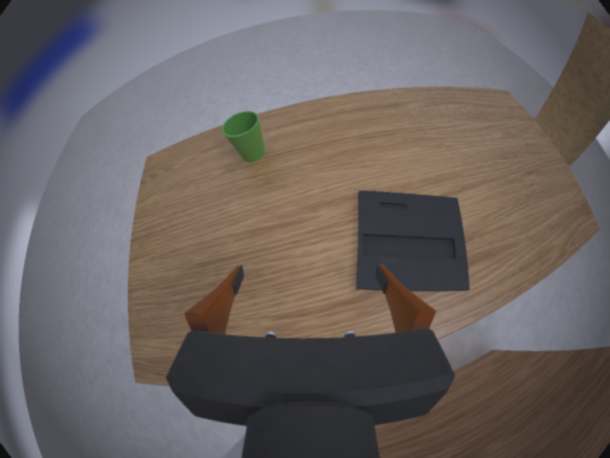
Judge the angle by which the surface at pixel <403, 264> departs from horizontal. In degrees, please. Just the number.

0

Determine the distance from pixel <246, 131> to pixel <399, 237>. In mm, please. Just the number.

332

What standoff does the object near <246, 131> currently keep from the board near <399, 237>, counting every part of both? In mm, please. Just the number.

192

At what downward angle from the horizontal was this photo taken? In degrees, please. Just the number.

65

